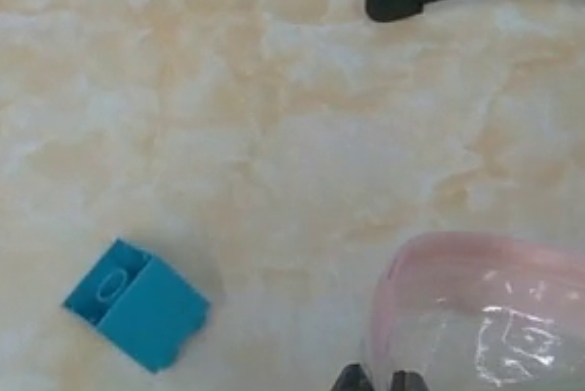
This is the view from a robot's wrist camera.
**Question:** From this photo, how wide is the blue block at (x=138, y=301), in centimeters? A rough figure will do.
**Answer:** 3 centimeters.

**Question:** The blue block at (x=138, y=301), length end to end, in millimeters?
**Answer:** 44 millimeters.

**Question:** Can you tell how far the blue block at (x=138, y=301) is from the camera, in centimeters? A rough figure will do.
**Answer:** 29 centimeters.

